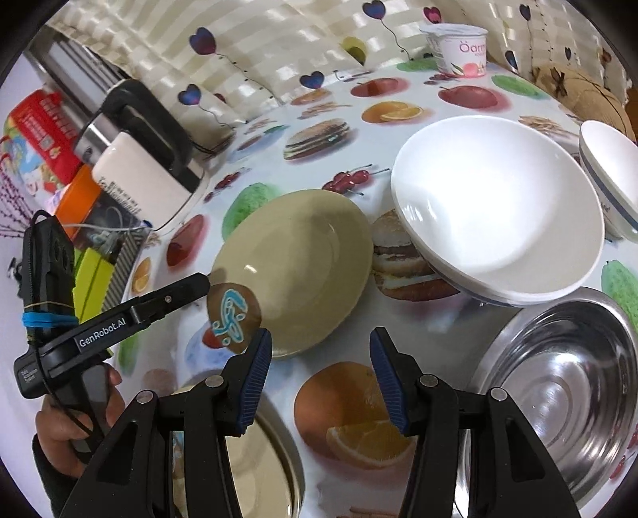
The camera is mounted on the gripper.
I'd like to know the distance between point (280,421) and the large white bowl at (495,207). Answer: 0.195 m
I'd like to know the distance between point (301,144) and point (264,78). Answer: 0.229 m
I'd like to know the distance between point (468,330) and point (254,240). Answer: 0.189 m
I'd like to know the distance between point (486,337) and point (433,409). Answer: 0.087 m
